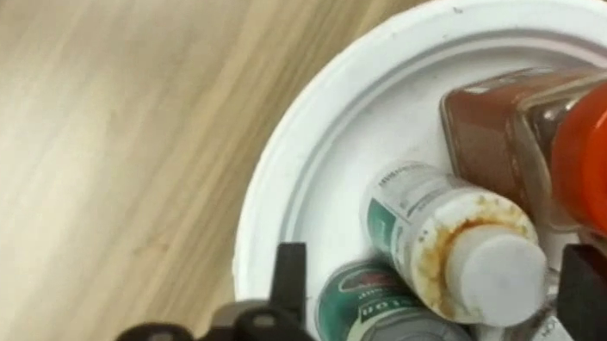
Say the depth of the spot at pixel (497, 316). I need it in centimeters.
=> Approximately 18.2 centimeters.
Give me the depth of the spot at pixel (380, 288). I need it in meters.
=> About 0.231 meters.
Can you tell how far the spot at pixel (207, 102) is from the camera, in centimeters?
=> 25.0 centimeters, roughly.
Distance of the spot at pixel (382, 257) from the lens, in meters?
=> 0.265 meters from the camera.
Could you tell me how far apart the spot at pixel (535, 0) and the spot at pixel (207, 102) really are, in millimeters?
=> Around 130 millimeters.
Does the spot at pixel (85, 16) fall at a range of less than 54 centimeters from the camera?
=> yes
